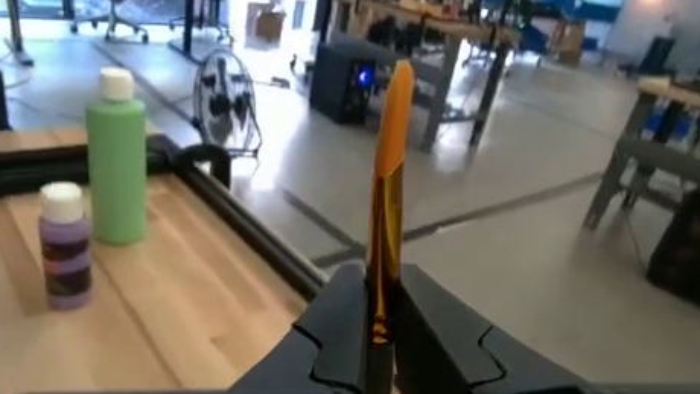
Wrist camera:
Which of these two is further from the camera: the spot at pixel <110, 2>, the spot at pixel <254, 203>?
The spot at pixel <110, 2>.

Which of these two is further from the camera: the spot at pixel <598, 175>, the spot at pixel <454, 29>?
The spot at pixel <598, 175>.

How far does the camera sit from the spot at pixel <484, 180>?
Approximately 10.2 ft.

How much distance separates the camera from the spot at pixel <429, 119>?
Approximately 11.0 ft.

